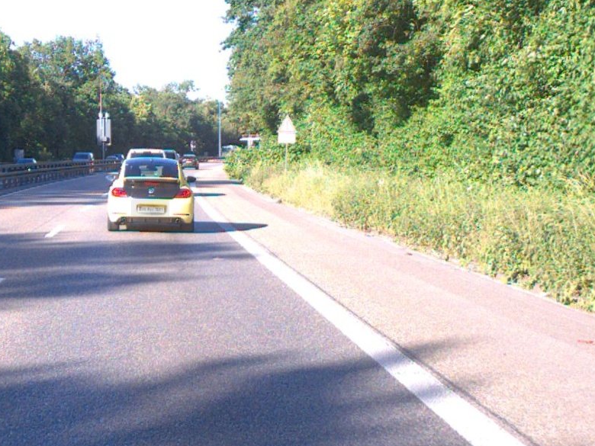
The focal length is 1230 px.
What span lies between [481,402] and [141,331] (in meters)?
3.75

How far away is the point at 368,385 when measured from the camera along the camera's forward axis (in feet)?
28.1

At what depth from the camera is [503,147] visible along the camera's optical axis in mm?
27297

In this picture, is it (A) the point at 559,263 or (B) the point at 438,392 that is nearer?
(B) the point at 438,392

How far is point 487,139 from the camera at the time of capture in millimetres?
27554

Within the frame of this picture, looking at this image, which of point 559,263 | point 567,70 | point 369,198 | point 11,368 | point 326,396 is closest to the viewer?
point 326,396

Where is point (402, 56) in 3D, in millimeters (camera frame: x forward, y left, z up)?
(34145, -2858, 4365)

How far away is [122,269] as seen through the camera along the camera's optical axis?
1645cm

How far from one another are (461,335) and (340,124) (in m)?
42.9

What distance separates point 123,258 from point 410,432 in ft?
38.1

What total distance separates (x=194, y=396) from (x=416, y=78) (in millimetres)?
29308

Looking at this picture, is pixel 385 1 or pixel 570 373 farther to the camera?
pixel 385 1

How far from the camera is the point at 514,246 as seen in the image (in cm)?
1661

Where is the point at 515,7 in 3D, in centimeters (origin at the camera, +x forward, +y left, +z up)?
(2602, -450, 428)

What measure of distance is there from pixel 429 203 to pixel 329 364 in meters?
14.3

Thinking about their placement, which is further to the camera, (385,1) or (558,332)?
(385,1)

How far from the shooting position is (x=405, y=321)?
1192cm

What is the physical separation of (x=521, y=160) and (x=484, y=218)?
6.84m

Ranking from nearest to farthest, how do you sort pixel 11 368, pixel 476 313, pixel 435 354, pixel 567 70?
pixel 11 368 < pixel 435 354 < pixel 476 313 < pixel 567 70

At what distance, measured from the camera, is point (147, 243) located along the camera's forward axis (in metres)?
21.3

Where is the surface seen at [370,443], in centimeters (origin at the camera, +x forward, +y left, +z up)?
(682, -39, -113)

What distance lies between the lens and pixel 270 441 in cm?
672

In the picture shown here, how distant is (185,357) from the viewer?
9.36 metres
